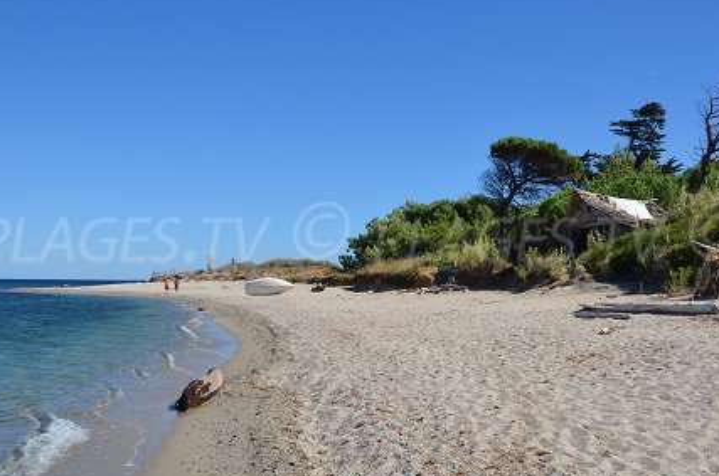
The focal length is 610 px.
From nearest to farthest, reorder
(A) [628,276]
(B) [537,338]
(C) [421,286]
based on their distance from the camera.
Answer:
(B) [537,338], (A) [628,276], (C) [421,286]

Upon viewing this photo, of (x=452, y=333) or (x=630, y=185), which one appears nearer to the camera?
(x=452, y=333)

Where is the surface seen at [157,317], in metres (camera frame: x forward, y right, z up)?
(25.07, -8.30, -3.28)

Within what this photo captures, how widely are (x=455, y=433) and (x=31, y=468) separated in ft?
13.7

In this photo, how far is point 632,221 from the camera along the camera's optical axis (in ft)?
69.4

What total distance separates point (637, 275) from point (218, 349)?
12.4m

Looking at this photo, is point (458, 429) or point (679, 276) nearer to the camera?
point (458, 429)

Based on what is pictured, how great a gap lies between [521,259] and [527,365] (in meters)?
14.5

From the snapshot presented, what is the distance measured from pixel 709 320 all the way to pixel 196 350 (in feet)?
36.3

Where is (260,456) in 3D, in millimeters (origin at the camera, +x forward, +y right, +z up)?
(5778, -954, -2108)

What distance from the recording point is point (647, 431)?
5516 mm

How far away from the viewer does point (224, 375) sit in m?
10.5

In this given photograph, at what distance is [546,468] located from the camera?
4.76 metres

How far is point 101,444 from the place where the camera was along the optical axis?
266 inches

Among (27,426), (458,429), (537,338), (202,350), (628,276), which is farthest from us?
(628,276)

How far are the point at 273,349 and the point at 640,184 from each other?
67.5ft

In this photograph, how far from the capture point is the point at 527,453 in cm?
514

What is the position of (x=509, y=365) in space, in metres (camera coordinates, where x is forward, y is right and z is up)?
(8.84, 2.21, -1.89)

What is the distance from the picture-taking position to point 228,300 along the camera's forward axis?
31.8 metres

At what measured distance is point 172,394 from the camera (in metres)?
9.50

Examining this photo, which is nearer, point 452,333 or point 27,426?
point 27,426

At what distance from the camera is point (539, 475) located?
15.2 feet

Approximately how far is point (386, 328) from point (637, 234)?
977 cm
